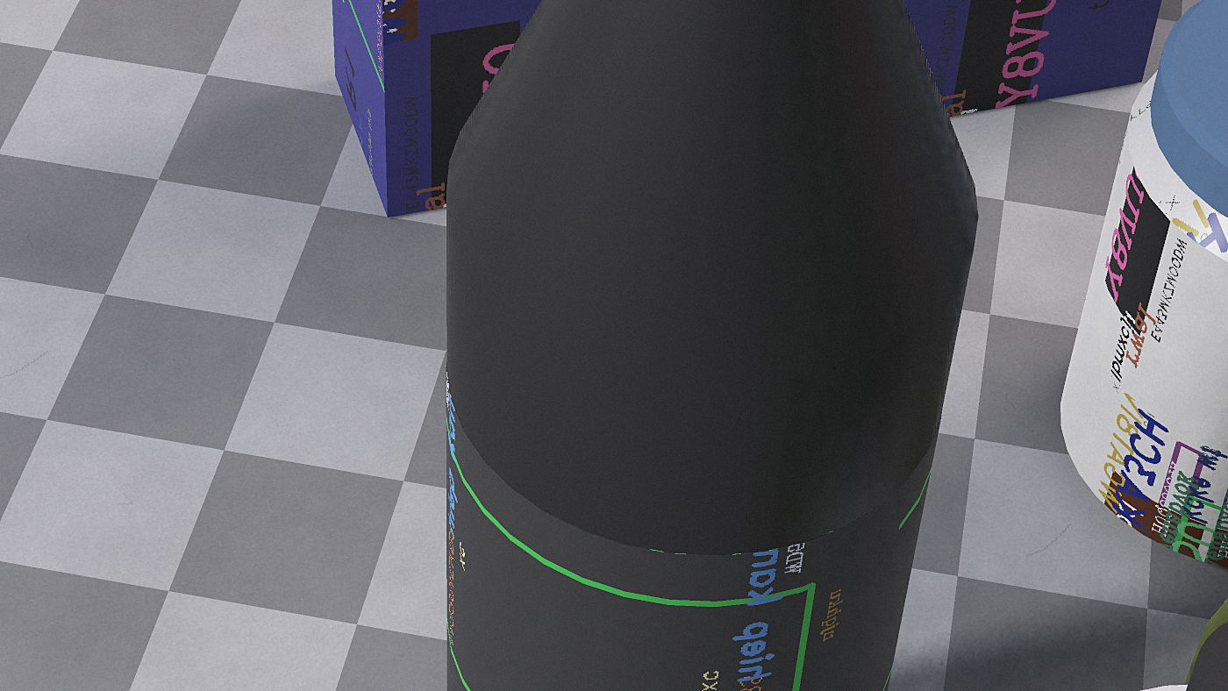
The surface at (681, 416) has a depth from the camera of thirty-five centimetres.
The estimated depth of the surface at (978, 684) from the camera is fifty-five centimetres.
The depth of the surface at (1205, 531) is fifty-six centimetres.
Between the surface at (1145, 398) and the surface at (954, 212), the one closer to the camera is the surface at (954, 212).
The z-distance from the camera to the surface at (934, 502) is fifty-eight centimetres.
